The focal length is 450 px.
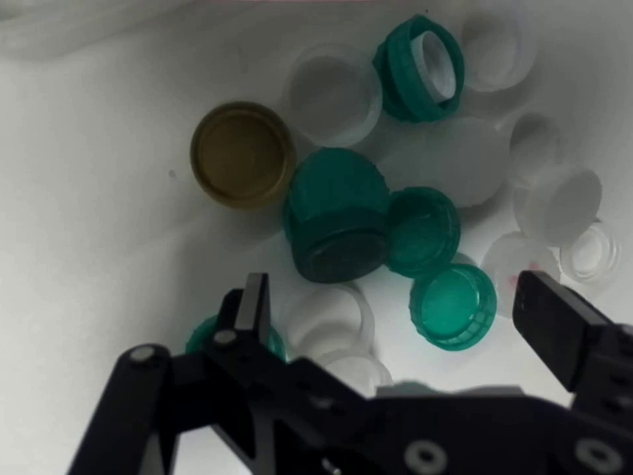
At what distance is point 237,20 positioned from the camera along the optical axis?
175 mm

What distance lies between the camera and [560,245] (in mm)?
224

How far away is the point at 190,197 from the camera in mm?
177

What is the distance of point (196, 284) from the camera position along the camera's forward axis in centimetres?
18.1

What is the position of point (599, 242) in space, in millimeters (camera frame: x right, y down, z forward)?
(148, 3, 241)

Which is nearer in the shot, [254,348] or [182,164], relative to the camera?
[254,348]

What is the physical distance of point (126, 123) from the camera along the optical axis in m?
0.167

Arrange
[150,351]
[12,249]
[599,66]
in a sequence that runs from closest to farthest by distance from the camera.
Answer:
[150,351] < [12,249] < [599,66]

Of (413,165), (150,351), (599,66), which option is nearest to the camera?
(150,351)

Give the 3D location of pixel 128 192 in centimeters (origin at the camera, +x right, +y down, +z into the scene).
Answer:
(-7.1, -1.7, 17.0)

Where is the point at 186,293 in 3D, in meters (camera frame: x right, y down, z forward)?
(-0.053, 0.023, 0.181)

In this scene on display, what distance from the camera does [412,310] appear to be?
211mm

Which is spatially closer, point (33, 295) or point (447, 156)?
point (33, 295)

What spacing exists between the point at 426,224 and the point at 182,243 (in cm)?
10.6

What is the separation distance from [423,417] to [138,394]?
5.7 centimetres

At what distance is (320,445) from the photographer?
7.7 cm

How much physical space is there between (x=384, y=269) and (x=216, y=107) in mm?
100

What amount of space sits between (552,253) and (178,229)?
0.582 ft

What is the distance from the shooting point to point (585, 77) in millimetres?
228

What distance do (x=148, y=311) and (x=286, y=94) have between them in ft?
0.339

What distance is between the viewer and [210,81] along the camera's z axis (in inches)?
6.85

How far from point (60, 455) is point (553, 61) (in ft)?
0.910

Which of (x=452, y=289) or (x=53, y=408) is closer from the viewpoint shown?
(x=53, y=408)
